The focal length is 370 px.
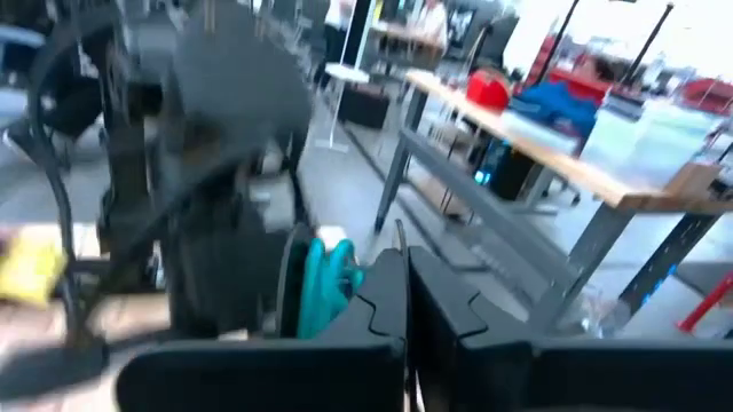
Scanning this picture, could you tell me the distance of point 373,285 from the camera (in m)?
0.077

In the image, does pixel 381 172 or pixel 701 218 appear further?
pixel 381 172

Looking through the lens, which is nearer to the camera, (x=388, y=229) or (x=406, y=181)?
(x=406, y=181)

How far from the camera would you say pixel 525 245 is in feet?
4.402

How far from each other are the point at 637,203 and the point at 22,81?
294.1 cm

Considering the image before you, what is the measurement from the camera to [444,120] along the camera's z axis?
80.27 inches

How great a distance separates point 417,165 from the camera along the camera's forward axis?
2.264m

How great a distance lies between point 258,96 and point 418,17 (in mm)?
5415

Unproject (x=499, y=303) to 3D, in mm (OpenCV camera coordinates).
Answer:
(769, 578, 2104)

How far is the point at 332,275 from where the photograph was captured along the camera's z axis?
10.9 cm

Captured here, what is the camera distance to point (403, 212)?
2798mm

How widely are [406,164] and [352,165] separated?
1193 millimetres

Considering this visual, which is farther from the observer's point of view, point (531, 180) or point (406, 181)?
point (531, 180)

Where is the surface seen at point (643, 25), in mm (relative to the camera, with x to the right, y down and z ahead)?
(2398, -1520, 3162)

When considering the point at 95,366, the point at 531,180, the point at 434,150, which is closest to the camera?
the point at 95,366

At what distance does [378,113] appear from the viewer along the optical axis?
4.146 m

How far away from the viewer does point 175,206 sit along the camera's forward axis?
193mm

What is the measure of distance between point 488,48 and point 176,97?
409.1 cm

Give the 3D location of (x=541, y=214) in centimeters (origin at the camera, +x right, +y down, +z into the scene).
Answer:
(155.6, 10.8, 325.9)

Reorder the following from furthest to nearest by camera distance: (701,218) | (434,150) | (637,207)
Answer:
(434,150)
(701,218)
(637,207)

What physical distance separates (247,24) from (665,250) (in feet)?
5.952

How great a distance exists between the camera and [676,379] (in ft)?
0.112

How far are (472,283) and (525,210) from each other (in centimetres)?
134.9
